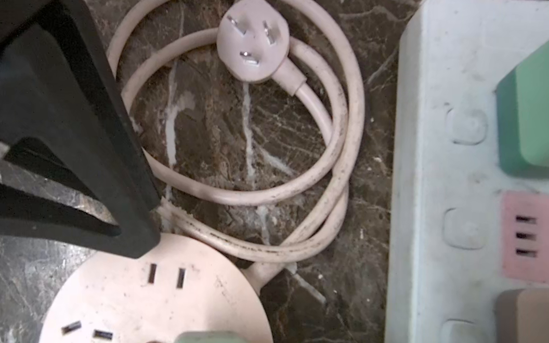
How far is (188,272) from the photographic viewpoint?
141mm

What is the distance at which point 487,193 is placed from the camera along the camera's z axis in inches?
6.35

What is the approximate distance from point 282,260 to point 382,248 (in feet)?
0.187

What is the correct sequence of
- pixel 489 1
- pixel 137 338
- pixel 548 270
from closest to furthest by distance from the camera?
1. pixel 137 338
2. pixel 548 270
3. pixel 489 1

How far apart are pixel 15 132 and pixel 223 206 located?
0.110 metres

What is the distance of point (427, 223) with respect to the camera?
15.6 centimetres

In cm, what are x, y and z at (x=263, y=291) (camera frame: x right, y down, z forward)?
(-0.6, 5.6, 17.0)

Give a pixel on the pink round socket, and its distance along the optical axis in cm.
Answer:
(114,303), 13.4 cm

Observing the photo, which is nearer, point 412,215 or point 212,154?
point 412,215

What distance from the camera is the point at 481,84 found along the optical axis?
0.174 m

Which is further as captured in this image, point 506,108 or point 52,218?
point 506,108

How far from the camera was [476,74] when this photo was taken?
0.175 m

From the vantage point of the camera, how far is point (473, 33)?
18.0cm

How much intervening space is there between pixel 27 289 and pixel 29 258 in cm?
1.5

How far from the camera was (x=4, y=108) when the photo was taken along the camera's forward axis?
0.242 ft

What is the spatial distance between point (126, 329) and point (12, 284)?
79 millimetres

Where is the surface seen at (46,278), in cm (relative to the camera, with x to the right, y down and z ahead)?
(-11.8, 5.2, 16.0)

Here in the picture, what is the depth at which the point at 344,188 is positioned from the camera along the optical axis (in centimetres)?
17.7
